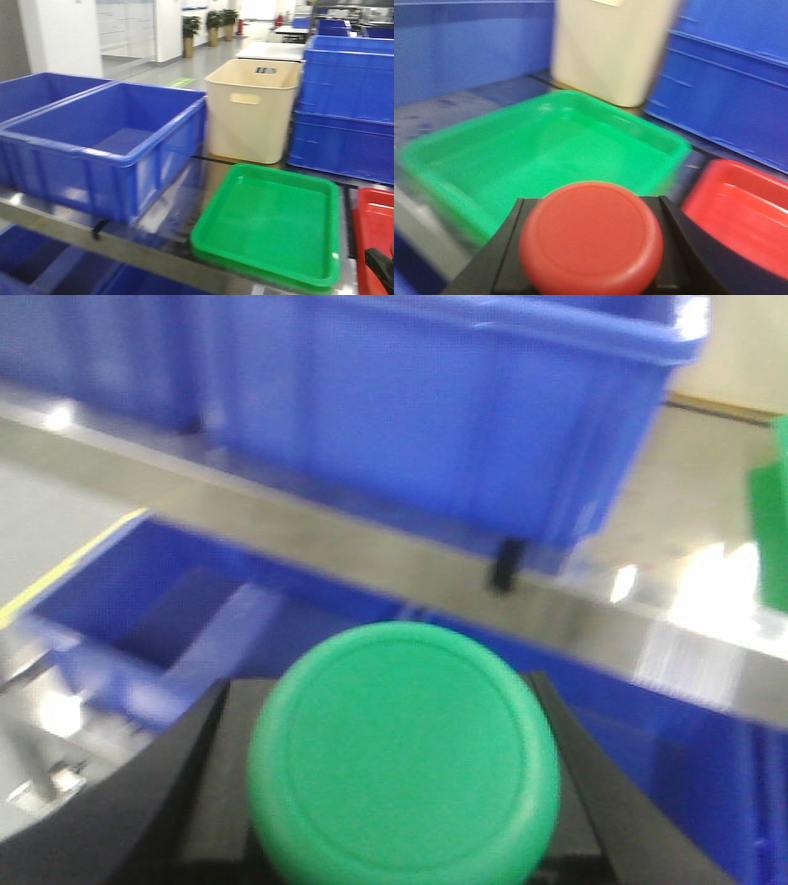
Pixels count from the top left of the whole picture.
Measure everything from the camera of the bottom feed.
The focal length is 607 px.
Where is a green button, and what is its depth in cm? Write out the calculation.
Pixel: (404, 752)
Edges: (249, 753), (556, 753)
Span in the image = 556 - 249 = 307 px
Real span ~ 4.2 cm
Depth = focal length * real span / span in the image = 607 * 4.2 / 307 = 8.3 cm
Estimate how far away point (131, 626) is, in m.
1.019
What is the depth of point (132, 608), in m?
1.009
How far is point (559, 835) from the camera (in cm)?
8.0
